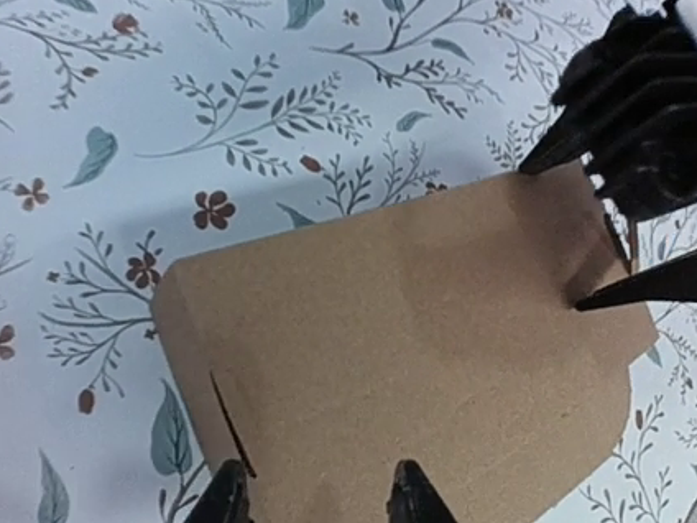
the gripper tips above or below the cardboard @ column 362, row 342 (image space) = below
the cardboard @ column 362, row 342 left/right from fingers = right 1 cm
